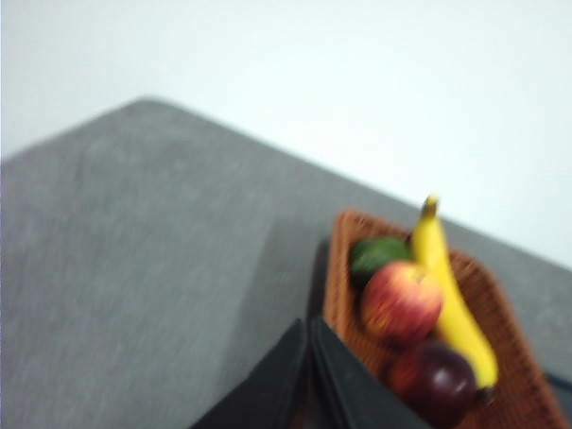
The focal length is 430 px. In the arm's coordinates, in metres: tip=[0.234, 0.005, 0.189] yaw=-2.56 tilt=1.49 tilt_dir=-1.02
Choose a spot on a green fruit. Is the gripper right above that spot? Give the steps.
Green fruit: pixel (377, 258)
Where the gripper would land: below the image
Offset right in the image: about 0.106 m
Offset up in the image: about 0.271 m
Image right, in the arm's axes = (cos(yaw), sin(yaw)) = (cos(-2.56), sin(-2.56)) = (-0.836, -0.549)
Image up, in the arm's axes = (-sin(yaw), cos(yaw)) = (0.549, -0.836)
Move = offset right * image right + offset up * image up = 0.106 * (-0.836, -0.549) + 0.271 * (0.549, -0.836) = (0.060, -0.285) m
Target = tip + move = (0.234, 0.005) + (0.060, -0.285) = (0.294, -0.280) m
Length of the move = sqrt(0.060^2 + (-0.285)^2) = 0.291 m
Lined up (within 0.02 m)? 0.291 >= 0.02, so no
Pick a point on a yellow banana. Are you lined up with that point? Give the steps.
Yellow banana: pixel (453, 302)
Where the gripper would land: below the image
Offset right in the image: about 0.185 m
Offset up in the image: about 0.246 m
Image right, in the arm's axes = (cos(yaw), sin(yaw)) = (cos(-2.56), sin(-2.56)) = (-0.836, -0.549)
Image up, in the arm's axes = (-sin(yaw), cos(yaw)) = (0.549, -0.836)
Move = offset right * image right + offset up * image up = 0.185 * (-0.836, -0.549) + 0.246 * (0.549, -0.836) = (-0.020, -0.307) m
Target = tip + move = (0.234, 0.005) + (-0.020, -0.307) = (0.214, -0.302) m
Length of the move = sqrt((-0.020)^2 + (-0.307)^2) = 0.308 m
Lined up (within 0.02 m)? 0.308 >= 0.02, so no
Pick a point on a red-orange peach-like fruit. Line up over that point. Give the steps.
Red-orange peach-like fruit: pixel (400, 302)
Where the gripper would land: below the image
Offset right in the image: about 0.117 m
Offset up in the image: about 0.201 m
Image right, in the arm's axes = (cos(yaw), sin(yaw)) = (cos(-2.56), sin(-2.56)) = (-0.836, -0.549)
Image up, in the arm's axes = (-sin(yaw), cos(yaw)) = (0.549, -0.836)
Move = offset right * image right + offset up * image up = 0.117 * (-0.836, -0.549) + 0.201 * (0.549, -0.836) = (0.013, -0.232) m
Target = tip + move = (0.234, 0.005) + (0.013, -0.232) = (0.247, -0.227) m
Length of the move = sqrt(0.013^2 + (-0.232)^2) = 0.232 m
Lined up already (within 0.02 m)? 0.232 >= 0.02, so no
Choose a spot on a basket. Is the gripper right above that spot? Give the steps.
Basket: pixel (529, 407)
Where the gripper would land: below the image
Offset right in the image: about 0.228 m
Offset up in the image: about 0.147 m
Image right, in the arm's axes = (cos(yaw), sin(yaw)) = (cos(-2.56), sin(-2.56)) = (-0.836, -0.549)
Image up, in the arm's axes = (-sin(yaw), cos(yaw)) = (0.549, -0.836)
Move = offset right * image right + offset up * image up = 0.228 * (-0.836, -0.549) + 0.147 * (0.549, -0.836) = (-0.110, -0.248) m
Target = tip + move = (0.234, 0.005) + (-0.110, -0.248) = (0.124, -0.243) m
Length of the move = sqrt((-0.110)^2 + (-0.248)^2) = 0.271 m
Lined up (within 0.02 m)? 0.271 >= 0.02, so no
